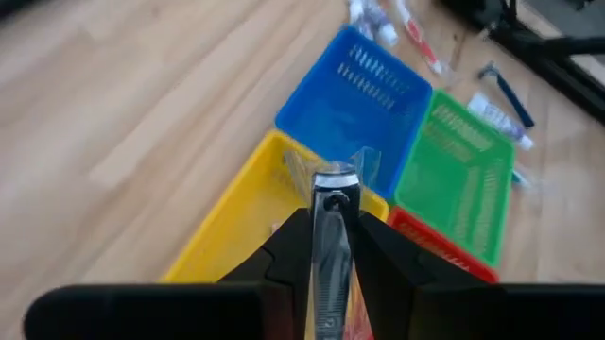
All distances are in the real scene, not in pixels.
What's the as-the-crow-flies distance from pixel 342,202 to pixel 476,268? About 21.6 cm
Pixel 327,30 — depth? About 38.0 cm
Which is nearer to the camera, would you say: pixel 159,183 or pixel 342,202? Pixel 342,202
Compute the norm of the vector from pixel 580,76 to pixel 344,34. About 50.4 cm
